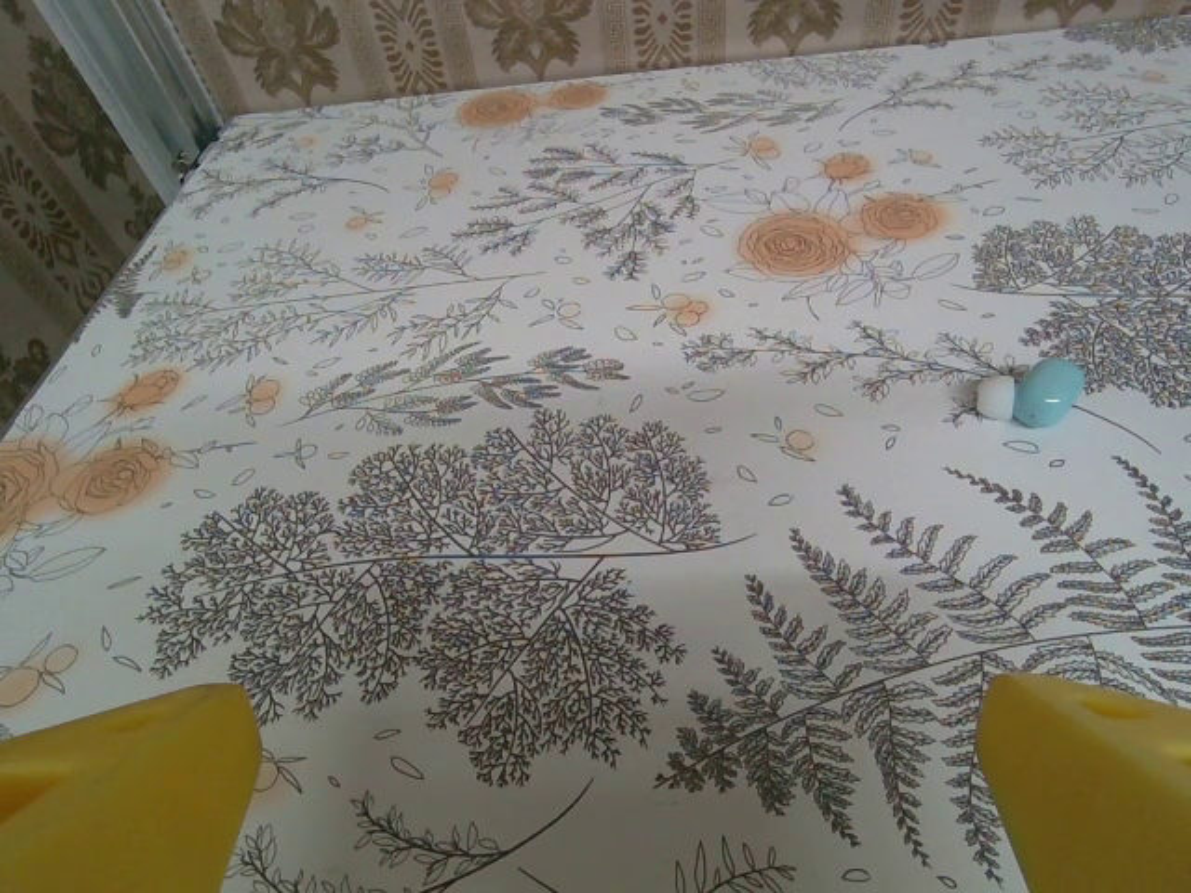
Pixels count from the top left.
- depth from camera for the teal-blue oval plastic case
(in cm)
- 19.3 centimeters
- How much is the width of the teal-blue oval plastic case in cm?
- 2.0 centimeters
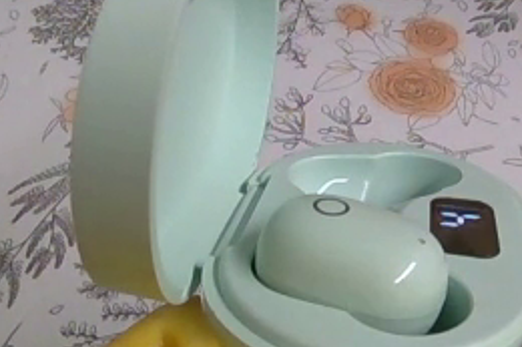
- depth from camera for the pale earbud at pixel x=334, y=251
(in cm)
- 8.1 centimeters
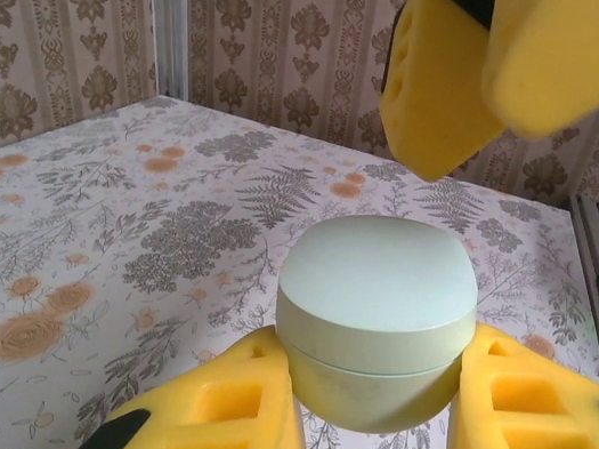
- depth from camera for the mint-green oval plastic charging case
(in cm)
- 7.7 centimeters
